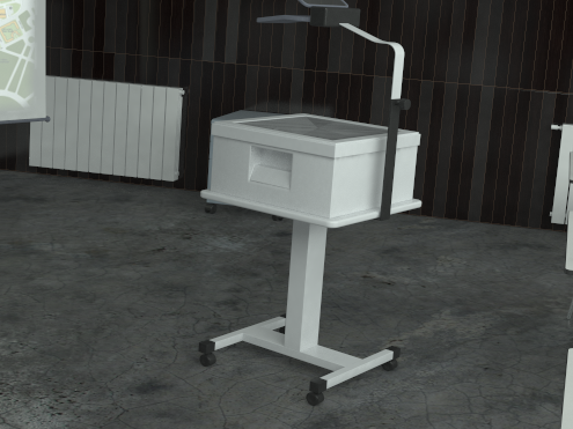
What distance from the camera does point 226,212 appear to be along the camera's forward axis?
6431mm

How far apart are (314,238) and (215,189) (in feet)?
1.31

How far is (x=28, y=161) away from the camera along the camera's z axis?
23.9ft

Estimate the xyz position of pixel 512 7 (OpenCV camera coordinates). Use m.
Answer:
(1.38, -1.27, 6.14)

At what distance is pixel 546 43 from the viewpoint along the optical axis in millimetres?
6124

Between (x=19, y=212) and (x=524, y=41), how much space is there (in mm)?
3181

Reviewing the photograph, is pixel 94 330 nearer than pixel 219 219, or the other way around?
pixel 94 330

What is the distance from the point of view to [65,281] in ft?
16.0

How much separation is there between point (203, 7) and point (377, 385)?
360 cm

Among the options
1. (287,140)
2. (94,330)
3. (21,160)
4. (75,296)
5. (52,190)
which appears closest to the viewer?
(287,140)

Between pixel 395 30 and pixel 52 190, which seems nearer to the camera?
pixel 395 30

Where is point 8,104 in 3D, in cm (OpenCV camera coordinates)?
(-162, -65, 620)

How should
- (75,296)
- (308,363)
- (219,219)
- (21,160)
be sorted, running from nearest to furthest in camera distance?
(308,363)
(75,296)
(219,219)
(21,160)

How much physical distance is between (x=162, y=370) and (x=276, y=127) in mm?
998

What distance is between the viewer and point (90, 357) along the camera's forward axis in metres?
3.97

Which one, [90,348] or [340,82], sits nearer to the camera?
[90,348]

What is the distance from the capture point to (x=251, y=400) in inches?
143

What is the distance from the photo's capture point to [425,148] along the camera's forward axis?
6482 mm

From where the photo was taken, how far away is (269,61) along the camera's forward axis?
21.8 feet

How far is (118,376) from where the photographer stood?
12.5ft

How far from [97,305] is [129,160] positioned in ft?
8.33

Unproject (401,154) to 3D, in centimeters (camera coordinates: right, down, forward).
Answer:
(41, -22, 366)

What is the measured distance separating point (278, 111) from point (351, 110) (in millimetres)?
487
